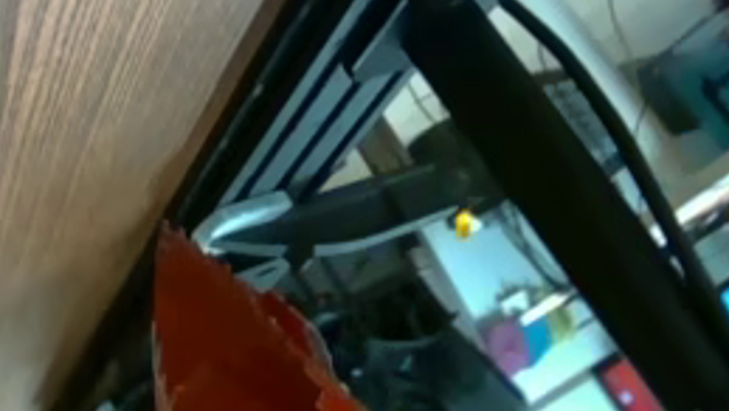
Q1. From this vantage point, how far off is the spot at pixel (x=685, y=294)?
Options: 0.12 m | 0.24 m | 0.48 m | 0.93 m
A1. 0.24 m

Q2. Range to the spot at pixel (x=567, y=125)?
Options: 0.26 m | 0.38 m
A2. 0.26 m

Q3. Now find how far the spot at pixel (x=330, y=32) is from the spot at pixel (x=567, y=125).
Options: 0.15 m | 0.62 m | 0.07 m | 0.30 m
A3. 0.07 m

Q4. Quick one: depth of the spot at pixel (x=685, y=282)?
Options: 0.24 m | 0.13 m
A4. 0.24 m

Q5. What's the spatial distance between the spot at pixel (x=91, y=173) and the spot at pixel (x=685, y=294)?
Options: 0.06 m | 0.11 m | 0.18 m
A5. 0.18 m

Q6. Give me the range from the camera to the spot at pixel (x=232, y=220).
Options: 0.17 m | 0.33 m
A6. 0.33 m

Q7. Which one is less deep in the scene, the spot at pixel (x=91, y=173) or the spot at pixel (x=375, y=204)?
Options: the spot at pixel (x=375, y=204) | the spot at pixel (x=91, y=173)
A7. the spot at pixel (x=91, y=173)

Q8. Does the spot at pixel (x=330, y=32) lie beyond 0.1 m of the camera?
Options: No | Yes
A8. Yes

